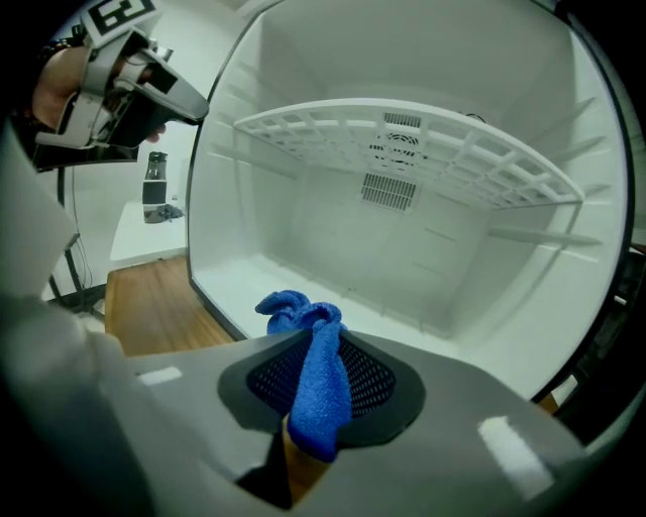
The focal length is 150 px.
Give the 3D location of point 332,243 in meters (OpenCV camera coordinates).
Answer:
(0.014, -0.023, 0.303)

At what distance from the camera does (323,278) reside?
0.266m

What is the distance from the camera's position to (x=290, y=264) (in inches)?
11.19

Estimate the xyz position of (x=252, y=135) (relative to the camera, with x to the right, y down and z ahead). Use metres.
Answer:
(-0.103, -0.170, 0.171)

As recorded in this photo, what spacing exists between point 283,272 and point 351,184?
0.202m

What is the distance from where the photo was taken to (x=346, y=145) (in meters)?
0.162

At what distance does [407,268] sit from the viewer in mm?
248

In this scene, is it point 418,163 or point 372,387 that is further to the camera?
point 418,163

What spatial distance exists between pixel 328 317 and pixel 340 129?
17.4cm

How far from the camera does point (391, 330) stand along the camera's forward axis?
17.8cm

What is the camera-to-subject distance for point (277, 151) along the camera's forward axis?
221mm

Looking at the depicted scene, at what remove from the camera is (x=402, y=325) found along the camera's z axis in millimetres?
190

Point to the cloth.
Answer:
(318, 374)

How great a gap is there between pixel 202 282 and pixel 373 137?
27.1cm

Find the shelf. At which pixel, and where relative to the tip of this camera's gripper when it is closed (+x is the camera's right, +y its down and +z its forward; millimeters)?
(404, 141), offset (80, -158, 6)

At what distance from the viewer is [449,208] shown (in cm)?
20.1

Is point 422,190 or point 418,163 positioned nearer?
point 418,163

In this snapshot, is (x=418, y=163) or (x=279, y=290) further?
(x=279, y=290)

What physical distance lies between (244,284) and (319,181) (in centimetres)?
23.6
